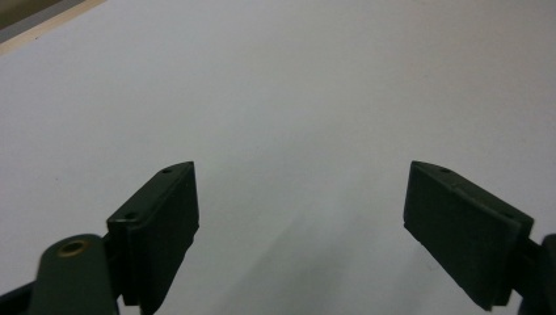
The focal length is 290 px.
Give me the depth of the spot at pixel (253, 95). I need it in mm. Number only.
212

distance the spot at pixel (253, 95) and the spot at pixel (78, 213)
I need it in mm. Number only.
137

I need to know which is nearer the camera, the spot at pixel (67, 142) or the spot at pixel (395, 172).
spot at pixel (395, 172)

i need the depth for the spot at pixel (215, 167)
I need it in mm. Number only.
180

